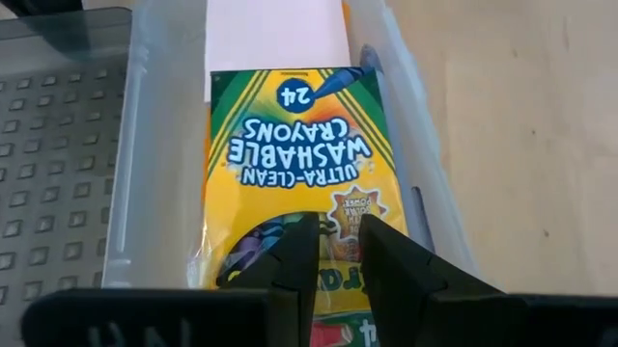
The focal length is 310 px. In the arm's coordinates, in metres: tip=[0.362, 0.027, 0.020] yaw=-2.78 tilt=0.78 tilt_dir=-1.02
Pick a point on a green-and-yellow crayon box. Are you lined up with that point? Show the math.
Green-and-yellow crayon box: at (300, 165)
Where the gripper would land, going straight down: (340, 230)
Offset right in the picture ≈ -0.012 m
Offset up in the picture ≈ 0.021 m
Picture right, in the arm's axes = (cos(yaw), sin(yaw)) = (cos(-2.78), sin(-2.78)) = (-0.935, -0.354)
Picture up, in the arm's axes = (-sin(yaw), cos(yaw)) = (0.354, -0.935)
Move = offset right × picture right + offset up × picture up = -0.012 × (-0.935, -0.354) + 0.021 × (0.354, -0.935) = (0.019, -0.015) m
New position = tip + move = (0.362, 0.027) + (0.019, -0.015) = (0.381, 0.012) m
Length of the move = √(0.019² + (-0.015)²) = 0.024 m
Lined up (within 0.02 m)? 0.024 ≥ 0.02, so no
